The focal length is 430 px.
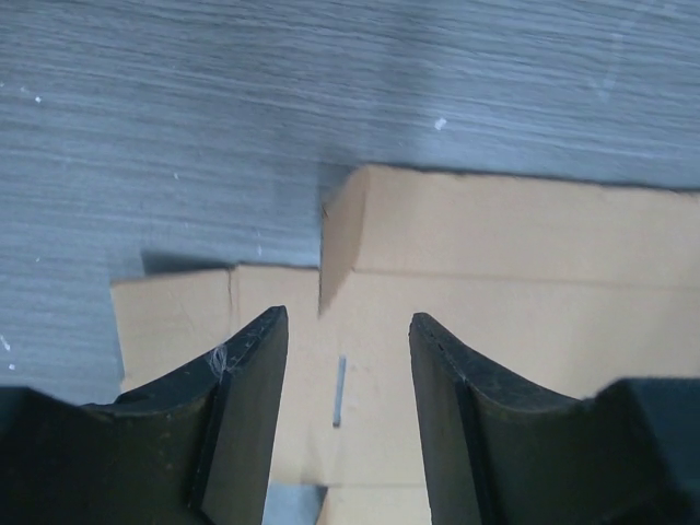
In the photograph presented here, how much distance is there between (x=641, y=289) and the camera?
9.99 inches

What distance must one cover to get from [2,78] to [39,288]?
0.107 meters

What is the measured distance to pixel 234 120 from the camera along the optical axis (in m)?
0.200

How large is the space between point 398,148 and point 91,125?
14.5 cm

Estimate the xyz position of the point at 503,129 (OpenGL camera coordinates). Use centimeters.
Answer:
(7.5, 6.6, -20.9)

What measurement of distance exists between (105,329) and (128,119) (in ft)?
0.402

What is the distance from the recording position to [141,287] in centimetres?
23.6

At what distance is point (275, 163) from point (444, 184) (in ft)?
0.282

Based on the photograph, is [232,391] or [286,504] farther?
[286,504]

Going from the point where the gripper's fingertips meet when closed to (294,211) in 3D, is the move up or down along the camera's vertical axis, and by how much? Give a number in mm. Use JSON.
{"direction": "up", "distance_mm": 44}

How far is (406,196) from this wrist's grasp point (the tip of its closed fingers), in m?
0.094

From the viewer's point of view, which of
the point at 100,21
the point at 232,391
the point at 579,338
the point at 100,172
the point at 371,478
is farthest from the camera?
the point at 371,478

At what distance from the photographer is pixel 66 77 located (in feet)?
0.618

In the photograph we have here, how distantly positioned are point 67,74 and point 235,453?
0.190 meters

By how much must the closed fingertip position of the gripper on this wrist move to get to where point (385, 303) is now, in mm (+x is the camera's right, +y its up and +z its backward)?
(22, -6, -99)

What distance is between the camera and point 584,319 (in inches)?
10.30

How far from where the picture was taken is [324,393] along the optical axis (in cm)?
27.5

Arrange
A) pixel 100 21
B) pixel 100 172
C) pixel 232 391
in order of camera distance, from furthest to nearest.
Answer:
pixel 100 172, pixel 100 21, pixel 232 391

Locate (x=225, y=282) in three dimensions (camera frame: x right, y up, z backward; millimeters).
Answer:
(-69, -10, -237)

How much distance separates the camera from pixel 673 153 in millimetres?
219

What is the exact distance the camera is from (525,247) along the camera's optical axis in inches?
9.35

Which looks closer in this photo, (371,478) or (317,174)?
(317,174)

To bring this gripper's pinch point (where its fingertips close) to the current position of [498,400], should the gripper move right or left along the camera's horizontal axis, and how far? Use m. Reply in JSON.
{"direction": "right", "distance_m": 0.026}

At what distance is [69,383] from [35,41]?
192mm

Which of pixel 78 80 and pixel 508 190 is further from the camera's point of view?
pixel 508 190

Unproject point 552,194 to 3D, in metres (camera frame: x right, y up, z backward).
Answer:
(0.107, 0.037, -0.225)

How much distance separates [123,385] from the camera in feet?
0.869
